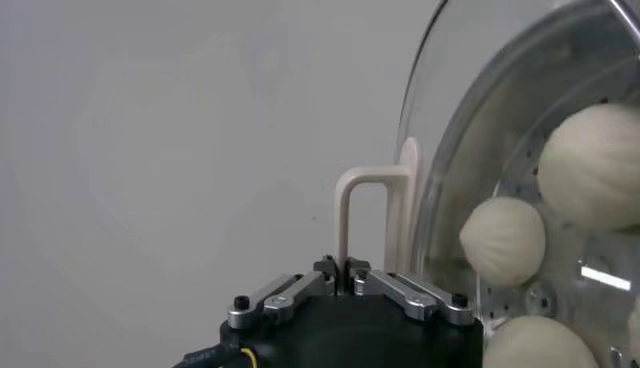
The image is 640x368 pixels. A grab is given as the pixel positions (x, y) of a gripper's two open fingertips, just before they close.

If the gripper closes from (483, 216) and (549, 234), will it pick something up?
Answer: Yes

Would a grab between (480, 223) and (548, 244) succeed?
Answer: Yes

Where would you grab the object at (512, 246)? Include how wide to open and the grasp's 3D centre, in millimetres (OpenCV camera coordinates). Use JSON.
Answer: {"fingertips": [[495, 291], [513, 190]], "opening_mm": 90, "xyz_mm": [159, 47, 286]}

